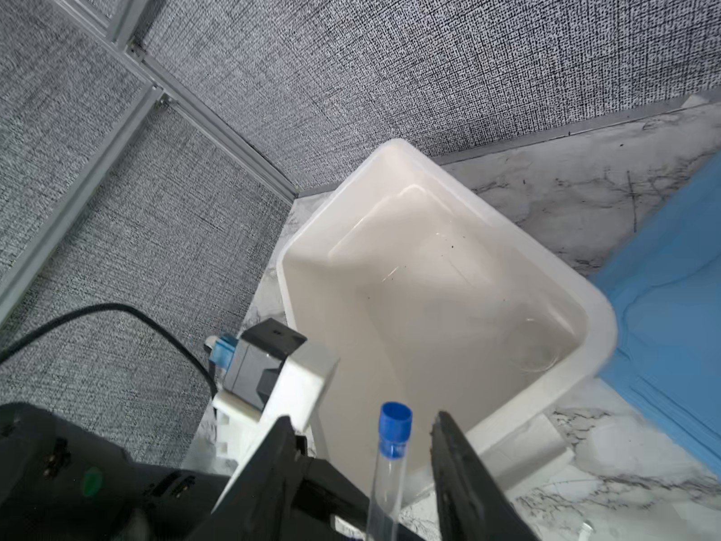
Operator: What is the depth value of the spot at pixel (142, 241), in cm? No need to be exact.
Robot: Close to 65 centimetres.
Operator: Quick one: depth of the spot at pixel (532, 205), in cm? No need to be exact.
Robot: I'd estimate 42 centimetres.
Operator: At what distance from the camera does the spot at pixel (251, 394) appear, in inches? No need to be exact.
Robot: Looks like 6 inches.
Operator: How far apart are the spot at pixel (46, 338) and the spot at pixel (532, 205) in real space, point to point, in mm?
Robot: Straight line: 842 millimetres.
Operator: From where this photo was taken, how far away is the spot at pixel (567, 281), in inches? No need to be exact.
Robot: I'd say 8 inches.
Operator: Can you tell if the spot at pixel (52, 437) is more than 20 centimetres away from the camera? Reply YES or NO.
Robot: NO.
